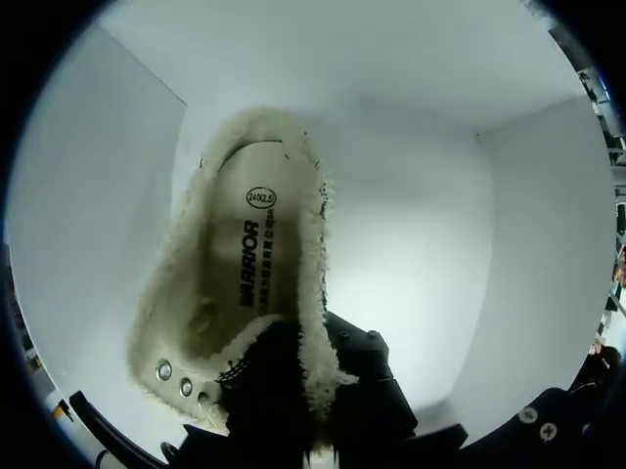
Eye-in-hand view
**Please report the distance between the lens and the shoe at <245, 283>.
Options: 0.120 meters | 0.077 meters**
0.120 meters

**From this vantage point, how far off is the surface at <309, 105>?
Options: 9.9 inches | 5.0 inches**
5.0 inches

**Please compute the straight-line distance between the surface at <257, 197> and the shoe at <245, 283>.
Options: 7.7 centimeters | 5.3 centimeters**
5.3 centimeters

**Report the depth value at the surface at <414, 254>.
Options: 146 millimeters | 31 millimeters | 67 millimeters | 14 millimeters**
146 millimeters

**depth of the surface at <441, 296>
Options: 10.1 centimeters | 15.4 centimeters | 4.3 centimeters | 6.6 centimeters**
15.4 centimeters

